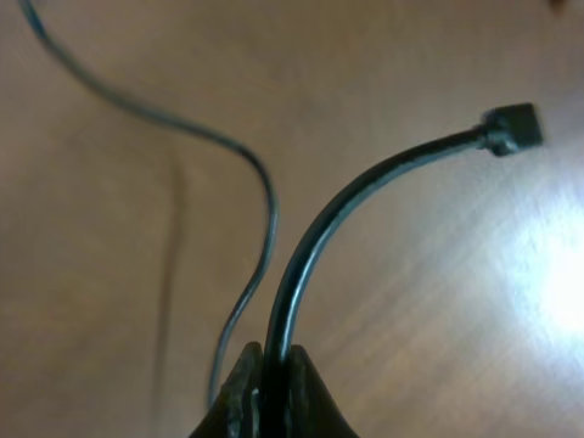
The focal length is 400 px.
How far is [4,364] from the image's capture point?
261 mm

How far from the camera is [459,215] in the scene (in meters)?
0.290

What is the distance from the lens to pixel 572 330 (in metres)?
0.303

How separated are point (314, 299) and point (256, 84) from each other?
6.14 inches

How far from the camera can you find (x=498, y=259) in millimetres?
294

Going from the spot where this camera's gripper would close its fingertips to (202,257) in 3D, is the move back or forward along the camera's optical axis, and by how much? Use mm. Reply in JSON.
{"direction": "forward", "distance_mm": 178}

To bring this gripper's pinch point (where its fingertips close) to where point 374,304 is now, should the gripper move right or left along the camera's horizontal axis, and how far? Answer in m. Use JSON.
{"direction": "right", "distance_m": 0.062}

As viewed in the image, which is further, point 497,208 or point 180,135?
point 497,208

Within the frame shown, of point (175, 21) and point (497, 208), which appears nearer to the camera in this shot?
point (175, 21)

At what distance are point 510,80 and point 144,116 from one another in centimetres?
26.2

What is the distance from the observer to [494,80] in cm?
28.9

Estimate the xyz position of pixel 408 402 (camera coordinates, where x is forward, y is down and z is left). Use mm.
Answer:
(292, 134, -85)

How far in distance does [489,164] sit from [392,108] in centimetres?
8.3

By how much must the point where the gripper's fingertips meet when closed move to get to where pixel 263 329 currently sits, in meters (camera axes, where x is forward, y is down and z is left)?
(0.184, 0.043, 0.017)

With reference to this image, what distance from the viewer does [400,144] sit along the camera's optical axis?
0.930ft

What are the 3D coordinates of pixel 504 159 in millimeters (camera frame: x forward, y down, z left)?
(292, -43, -154)

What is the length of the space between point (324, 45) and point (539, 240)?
21.2 centimetres

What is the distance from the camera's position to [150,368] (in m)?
0.272

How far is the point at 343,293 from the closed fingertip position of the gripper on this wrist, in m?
0.194

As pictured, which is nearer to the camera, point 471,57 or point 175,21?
point 175,21

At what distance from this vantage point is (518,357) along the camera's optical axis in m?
0.299

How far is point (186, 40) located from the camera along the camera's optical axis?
0.266 m

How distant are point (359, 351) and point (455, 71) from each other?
8.37 inches

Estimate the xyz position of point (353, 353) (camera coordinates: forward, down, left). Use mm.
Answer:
(286, 97, -44)

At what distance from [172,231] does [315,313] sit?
0.380ft
